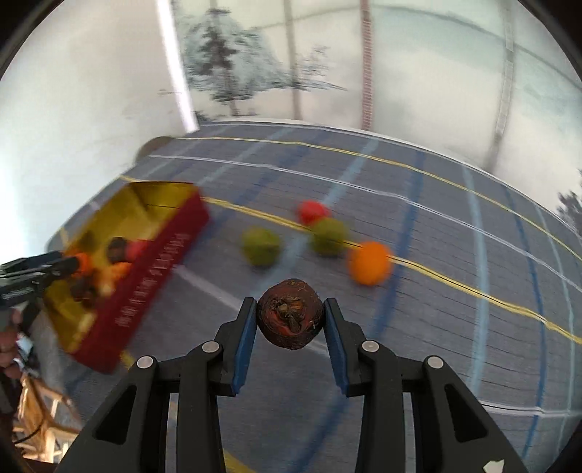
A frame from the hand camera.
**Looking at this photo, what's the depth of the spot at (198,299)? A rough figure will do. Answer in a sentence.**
I'd estimate 19 centimetres.

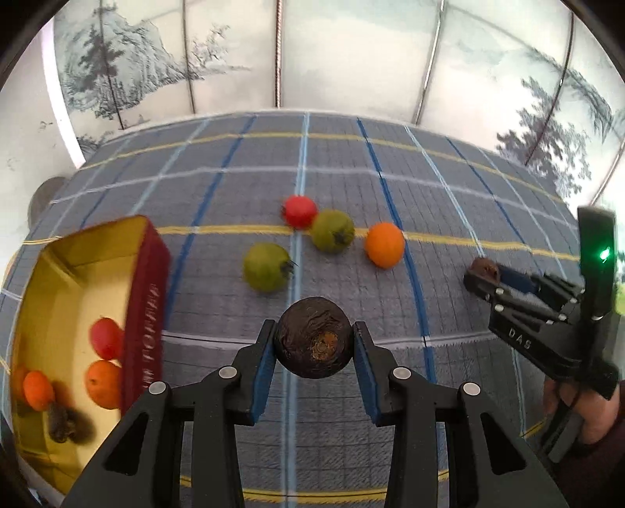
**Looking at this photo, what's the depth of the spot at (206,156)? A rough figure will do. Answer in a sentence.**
I'd estimate 30 centimetres.

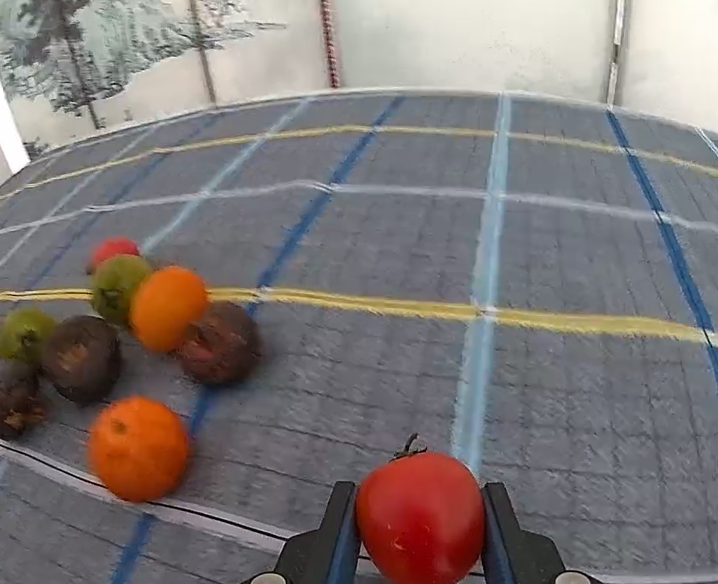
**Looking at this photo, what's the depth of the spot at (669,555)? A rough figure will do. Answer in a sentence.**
I'd estimate 10 centimetres.

